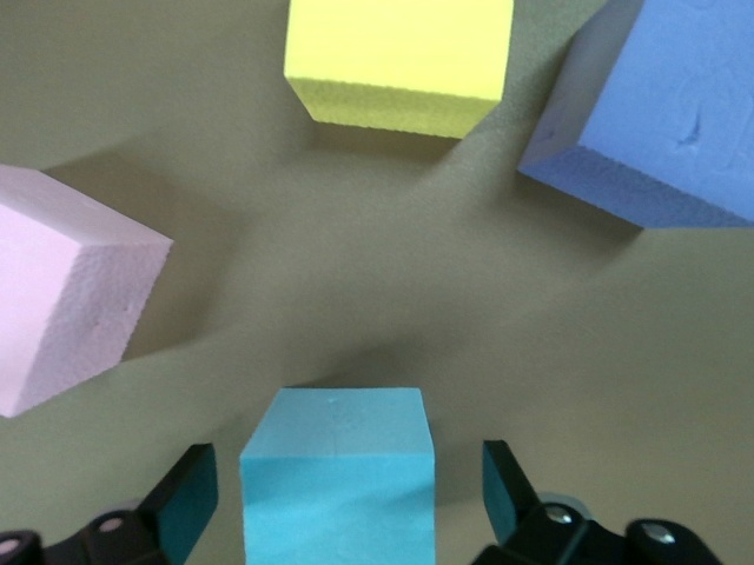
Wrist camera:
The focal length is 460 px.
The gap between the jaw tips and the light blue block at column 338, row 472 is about 1.0 inches.
